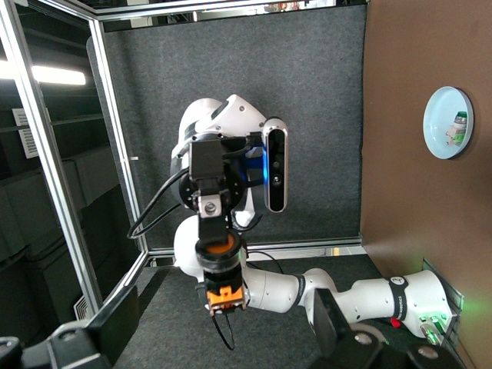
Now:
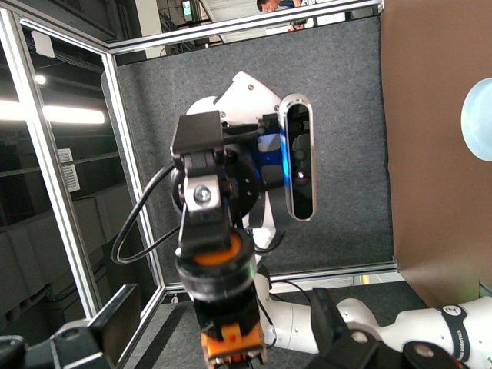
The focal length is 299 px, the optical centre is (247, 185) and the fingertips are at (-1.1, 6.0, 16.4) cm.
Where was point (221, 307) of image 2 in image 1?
[220, 277]
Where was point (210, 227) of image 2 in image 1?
[216, 230]
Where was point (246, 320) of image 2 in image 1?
[235, 284]
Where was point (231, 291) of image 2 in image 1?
[227, 268]
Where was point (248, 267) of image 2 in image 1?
[238, 254]
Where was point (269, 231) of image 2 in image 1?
[249, 213]
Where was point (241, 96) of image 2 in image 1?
[234, 115]
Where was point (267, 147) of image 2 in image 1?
[252, 154]
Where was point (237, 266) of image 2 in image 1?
[232, 254]
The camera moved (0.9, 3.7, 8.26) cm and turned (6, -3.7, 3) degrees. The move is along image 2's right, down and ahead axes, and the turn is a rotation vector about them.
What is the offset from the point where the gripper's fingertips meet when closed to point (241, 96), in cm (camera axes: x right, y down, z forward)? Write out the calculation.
Same point in image 1: (234, 115)
Lens distortion: small
With the camera's turn undone = (234, 115) rotated by (-6, 3.7, -3) degrees = (251, 148)
Shift in y = 148 - 96 = 52 px
Pixels from centre = 148 - 185 = -37 px
Depth = (focal length * move down - pixels from centre * move ahead) / shift = (299 * 3.7 - (-37) * 8.26) / 52 = (1106.3 - (-305.62)) / 52 = 1411.92 / 52 = 27.2 cm
Right of the camera = (x - centre x) * depth / focal length = (241 - 247) * 27.2 / 299 = -0.5 cm
Down from the camera = (y - centre y) * depth / focal length = (96 - 185) * 27.2 / 299 = -8.1 cm
Offset = (right, down, depth) - fingertips = (-0.5, -8.1, 27.2) - (-1.1, 6.0, 16.4) = (0.6, -14.1, 10.8) cm
Would closing now pinch that exact spot? no
